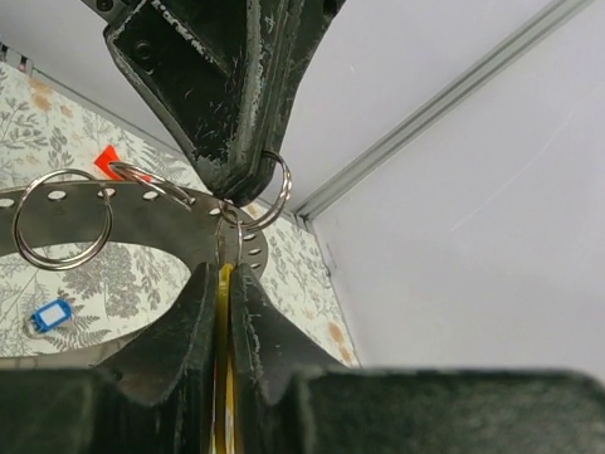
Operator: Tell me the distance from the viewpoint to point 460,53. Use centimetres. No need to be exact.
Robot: 99 cm
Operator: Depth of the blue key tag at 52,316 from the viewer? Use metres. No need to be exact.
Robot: 0.49 m
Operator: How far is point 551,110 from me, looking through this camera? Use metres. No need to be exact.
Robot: 0.91 m
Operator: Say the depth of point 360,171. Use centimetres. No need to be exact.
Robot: 112 cm
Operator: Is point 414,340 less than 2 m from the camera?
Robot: yes
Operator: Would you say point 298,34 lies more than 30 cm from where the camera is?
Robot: no
